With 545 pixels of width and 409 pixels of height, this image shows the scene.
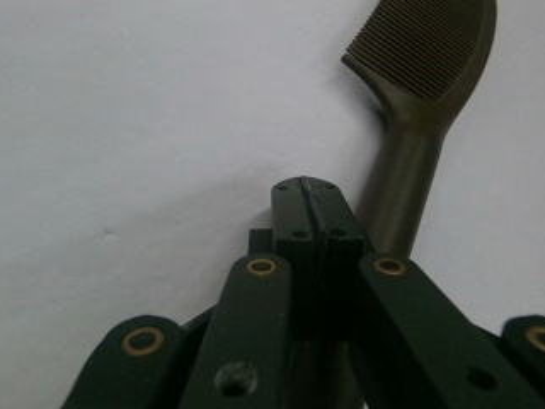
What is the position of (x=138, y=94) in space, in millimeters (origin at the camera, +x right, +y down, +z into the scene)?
(-40, -33, 108)

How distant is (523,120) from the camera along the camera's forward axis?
162 millimetres

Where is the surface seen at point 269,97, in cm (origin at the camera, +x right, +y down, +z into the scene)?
(-0.1, -3.5, 12.3)

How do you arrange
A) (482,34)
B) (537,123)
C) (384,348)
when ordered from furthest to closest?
(537,123) → (482,34) → (384,348)

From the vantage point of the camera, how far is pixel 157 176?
0.104 m

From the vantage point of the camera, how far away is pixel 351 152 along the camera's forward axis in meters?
0.128

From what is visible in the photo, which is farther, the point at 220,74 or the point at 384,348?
the point at 220,74

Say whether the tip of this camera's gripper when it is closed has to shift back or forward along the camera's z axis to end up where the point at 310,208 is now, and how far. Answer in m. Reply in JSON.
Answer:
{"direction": "back", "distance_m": 0.025}

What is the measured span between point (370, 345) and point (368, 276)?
12 mm

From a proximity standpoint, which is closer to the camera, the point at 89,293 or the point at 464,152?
the point at 89,293

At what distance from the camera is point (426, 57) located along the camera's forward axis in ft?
0.405

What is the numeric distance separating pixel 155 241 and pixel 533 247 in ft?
0.460

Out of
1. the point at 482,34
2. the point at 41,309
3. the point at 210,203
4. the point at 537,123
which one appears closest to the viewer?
the point at 41,309

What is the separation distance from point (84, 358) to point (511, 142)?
0.568ft

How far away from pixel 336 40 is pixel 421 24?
1.17 inches

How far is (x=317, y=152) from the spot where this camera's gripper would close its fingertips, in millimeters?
27

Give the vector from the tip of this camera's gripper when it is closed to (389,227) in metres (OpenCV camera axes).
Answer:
(0.024, 0.000, -0.011)

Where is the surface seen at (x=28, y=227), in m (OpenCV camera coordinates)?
(-0.061, 0.006, 0.090)

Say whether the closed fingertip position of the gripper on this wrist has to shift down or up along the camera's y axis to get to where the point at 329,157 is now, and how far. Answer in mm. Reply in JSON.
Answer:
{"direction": "up", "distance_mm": 22}

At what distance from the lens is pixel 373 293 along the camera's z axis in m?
0.065

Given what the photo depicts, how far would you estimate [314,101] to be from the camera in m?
0.128

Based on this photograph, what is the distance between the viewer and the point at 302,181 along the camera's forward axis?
0.105 m

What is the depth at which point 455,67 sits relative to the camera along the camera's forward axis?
124 millimetres

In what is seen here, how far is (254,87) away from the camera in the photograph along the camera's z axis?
12.2 centimetres

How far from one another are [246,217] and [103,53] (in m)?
0.065

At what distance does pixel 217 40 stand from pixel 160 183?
0.054 meters

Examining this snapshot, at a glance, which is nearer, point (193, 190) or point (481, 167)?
point (193, 190)
